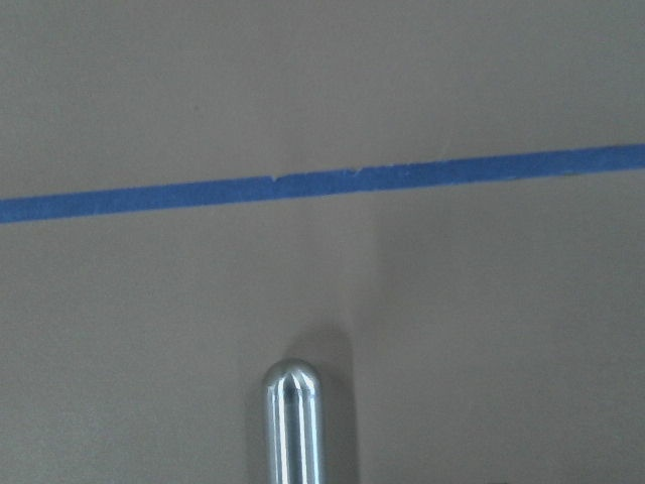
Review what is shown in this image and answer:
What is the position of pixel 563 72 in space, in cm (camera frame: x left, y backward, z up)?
(-11.0, -21.3, 7.9)

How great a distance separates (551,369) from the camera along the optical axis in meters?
0.200

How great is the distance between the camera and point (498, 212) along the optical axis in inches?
8.05

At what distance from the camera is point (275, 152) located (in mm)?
209

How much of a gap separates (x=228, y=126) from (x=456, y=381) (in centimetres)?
14.9

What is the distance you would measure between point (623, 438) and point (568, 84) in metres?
0.156

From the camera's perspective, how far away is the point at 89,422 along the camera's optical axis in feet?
0.657

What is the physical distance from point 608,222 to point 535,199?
3.3 centimetres

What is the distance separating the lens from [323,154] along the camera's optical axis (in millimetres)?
208

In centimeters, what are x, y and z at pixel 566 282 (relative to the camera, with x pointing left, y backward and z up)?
(-10.5, -20.2, -1.6)

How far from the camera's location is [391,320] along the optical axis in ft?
0.658

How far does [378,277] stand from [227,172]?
81mm

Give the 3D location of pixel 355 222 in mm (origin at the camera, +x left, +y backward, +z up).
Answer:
(-14, -205, 10)

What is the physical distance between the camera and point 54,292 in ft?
0.675

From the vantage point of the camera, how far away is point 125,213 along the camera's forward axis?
0.682ft

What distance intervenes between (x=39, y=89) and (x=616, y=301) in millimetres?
274

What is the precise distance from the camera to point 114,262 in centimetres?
20.6

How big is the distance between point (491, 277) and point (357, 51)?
117 mm
